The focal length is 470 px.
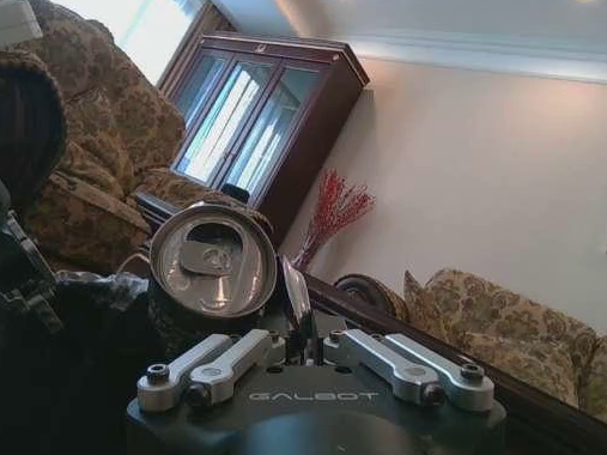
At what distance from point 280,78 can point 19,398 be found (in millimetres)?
3151

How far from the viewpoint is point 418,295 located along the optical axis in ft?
6.122

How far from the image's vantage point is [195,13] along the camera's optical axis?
388.8 centimetres

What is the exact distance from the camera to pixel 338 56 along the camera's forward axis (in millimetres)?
2993

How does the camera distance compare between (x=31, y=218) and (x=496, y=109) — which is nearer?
(x=31, y=218)

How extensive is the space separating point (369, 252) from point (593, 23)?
169.3 cm

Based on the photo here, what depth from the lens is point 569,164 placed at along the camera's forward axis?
2.492m

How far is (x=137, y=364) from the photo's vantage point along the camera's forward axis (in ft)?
1.072

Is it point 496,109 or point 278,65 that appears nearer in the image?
point 496,109

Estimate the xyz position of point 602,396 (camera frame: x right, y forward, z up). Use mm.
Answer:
(1125, 1831, -638)

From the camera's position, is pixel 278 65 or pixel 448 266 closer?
pixel 448 266

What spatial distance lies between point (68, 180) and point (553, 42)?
2.763 m

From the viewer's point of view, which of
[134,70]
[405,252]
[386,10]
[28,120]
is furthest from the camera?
[386,10]

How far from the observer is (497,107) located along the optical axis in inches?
110.23

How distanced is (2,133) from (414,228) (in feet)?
7.303

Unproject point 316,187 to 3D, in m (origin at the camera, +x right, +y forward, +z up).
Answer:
(0.087, 3.215, 0.276)

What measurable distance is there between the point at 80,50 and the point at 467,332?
6.074ft

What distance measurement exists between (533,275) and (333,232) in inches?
43.15

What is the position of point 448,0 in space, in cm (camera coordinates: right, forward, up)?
(87.0, 282.5, 136.8)

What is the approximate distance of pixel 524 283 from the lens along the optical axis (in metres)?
2.378

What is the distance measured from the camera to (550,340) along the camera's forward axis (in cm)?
197.3

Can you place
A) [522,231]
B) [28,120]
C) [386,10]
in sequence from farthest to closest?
1. [386,10]
2. [522,231]
3. [28,120]

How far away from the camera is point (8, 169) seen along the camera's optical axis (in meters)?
0.982
